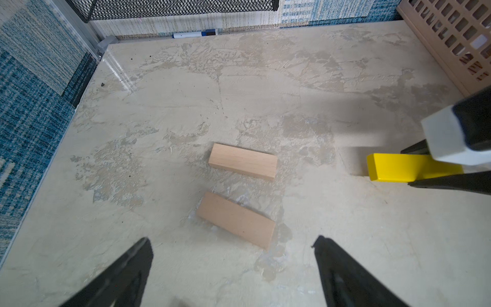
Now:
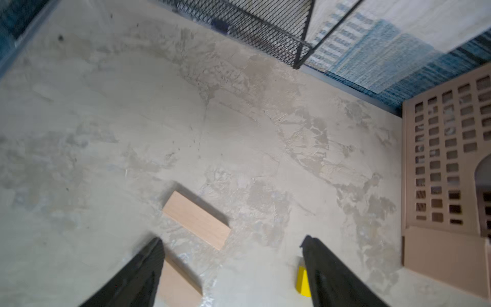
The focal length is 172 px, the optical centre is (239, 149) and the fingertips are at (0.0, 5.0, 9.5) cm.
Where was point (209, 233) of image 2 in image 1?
[258, 166]
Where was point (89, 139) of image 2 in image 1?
[136, 136]
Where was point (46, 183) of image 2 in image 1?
[113, 177]
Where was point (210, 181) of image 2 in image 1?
[242, 131]
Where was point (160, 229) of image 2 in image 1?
[213, 182]
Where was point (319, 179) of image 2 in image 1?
[346, 94]
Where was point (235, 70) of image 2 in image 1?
[231, 51]
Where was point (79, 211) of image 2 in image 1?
[142, 189]
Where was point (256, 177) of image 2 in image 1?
[283, 114]
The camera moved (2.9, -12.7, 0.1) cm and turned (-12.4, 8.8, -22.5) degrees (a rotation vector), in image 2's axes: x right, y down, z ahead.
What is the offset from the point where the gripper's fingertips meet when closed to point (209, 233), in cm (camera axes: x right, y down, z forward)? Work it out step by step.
Match in image 1: (258, 166)
Lens distortion: small
With the camera's turn undone = (258, 166) rotated by (12.4, -8.8, 22.5) degrees = (231, 130)
Shift in y = 130 - 233 = -103 px
Pixels from centre = 130 - 149 = -19 px
Depth = (focal length * move down - pixels from centre * move ahead) / shift = (172 * (-12.7) - (-19) * 0.1) / (-103) = (-2184.4 - (-1.9)) / (-103) = -2182.5 / (-103) = 21.2 cm
Right of the camera ≈ -3.7 cm
Down from the camera ≈ 9.7 cm
From the fingertips = (right, down, depth) - fingertips = (-3.7, 9.7, 21.2) - (0.0, 5.0, 9.5) = (-3.7, 4.7, 11.7) cm
Would the fingertips close on that exact spot? no
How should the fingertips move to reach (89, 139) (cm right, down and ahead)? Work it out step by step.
Match in image 1: (136, 136)
Lens distortion: small
With the camera's turn undone = (136, 136) rotated by (12.4, -8.8, 22.5) degrees = (111, 42)
Shift in y = 42 - 139 = -97 px
Pixels from centre = 42 - 149 = -107 px
Depth = (focal length * move down - pixels from centre * move ahead) / shift = (172 * (-12.7) - (-107) * 0.1) / (-97) = (-2184.4 - (-10.7)) / (-97) = -2173.7 / (-97) = 22.4 cm
Right of the camera = (x - centre x) * depth / focal length = (89 - 239) * 22.4 / 172 = -19.5 cm
Down from the camera = (y - centre y) * depth / focal length = (139 - 149) * 22.4 / 172 = -1.3 cm
From the fingertips = (right, down, depth) - fingertips = (-19.5, -1.3, 22.4) - (0.0, 5.0, 9.5) = (-19.5, -6.3, 12.9) cm
Would the fingertips close on that exact spot? no
